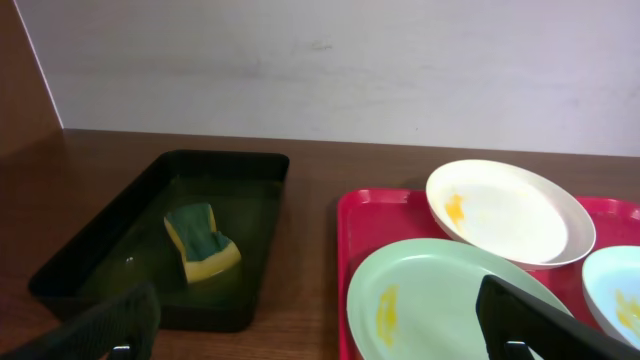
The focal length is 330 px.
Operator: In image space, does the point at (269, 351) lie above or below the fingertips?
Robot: The point at (269, 351) appears below the fingertips in the photo.
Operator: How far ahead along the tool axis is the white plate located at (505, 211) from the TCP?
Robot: Estimated 28.5 cm.
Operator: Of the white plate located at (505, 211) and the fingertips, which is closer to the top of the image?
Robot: The white plate located at (505, 211) is closer to the top edge than the fingertips.
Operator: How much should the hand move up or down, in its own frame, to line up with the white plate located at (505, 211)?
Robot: You'd move 14.5 cm down.
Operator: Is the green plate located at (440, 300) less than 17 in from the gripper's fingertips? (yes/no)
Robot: Yes
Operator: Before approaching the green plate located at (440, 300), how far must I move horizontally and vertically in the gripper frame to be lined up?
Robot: Move the gripper 11.2 cm to the right and 16.1 cm down.
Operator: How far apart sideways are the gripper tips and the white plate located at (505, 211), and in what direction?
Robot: Just about 23.7 cm to the right.
